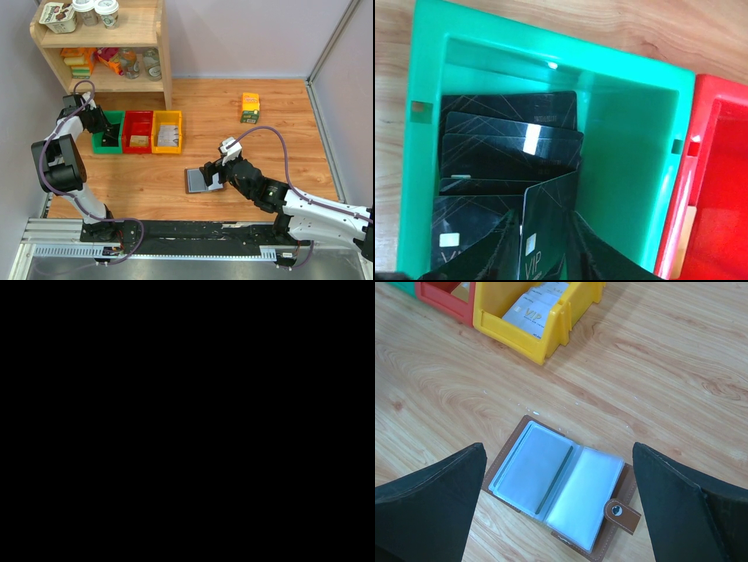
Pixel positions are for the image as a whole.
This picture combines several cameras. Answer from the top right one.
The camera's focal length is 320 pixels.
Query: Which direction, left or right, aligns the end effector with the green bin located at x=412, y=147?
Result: left
